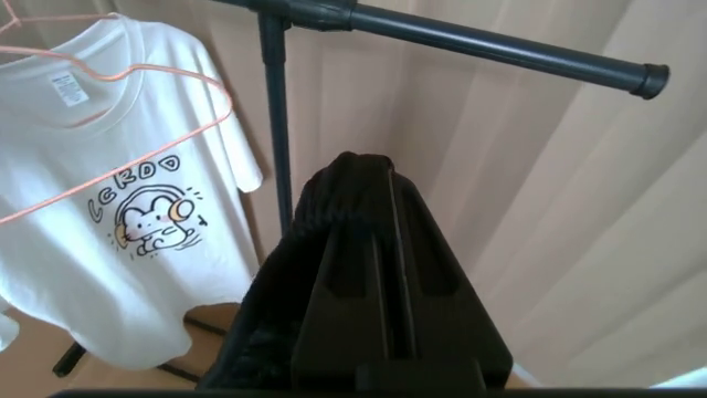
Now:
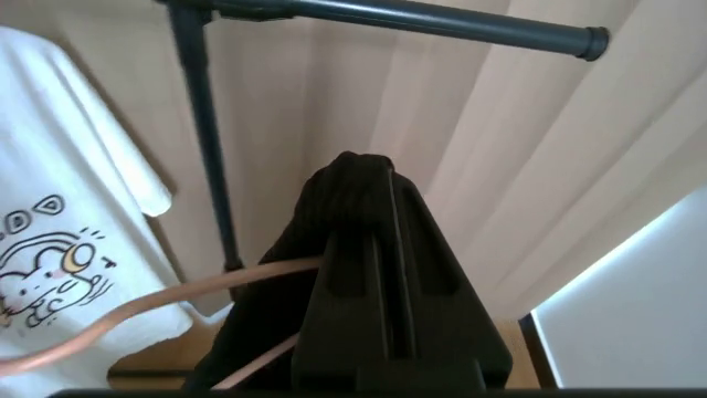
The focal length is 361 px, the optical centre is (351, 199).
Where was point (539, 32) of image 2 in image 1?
[583, 63]
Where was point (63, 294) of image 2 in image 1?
[165, 236]
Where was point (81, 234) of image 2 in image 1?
[186, 192]
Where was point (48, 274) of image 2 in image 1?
[158, 217]
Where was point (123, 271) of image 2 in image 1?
[211, 231]
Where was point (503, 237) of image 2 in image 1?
[584, 294]
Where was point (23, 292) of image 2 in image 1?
[139, 226]
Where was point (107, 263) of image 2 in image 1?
[201, 221]
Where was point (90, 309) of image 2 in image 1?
[182, 255]
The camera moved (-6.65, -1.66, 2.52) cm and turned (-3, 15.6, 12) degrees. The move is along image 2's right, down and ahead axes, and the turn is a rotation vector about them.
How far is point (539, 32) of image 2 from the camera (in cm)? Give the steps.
Match in image 1: (583, 63)
Lens distortion: small
Without the rotation = (583, 63) rotated by (3, -15.6, -12) degrees = (436, 26)
Shift in x = 436 − 539 = -103 px
Pixels from centre = 436 − 351 = 85 px
Depth = (focal length × move right − pixels from centre × move ahead) ÷ shift = (361 × (-6.65) − 85 × 2.52) ÷ (-103) = (-2400.65 − 214.2) ÷ (-103) = -2614.85 ÷ (-103) = 25.4 cm
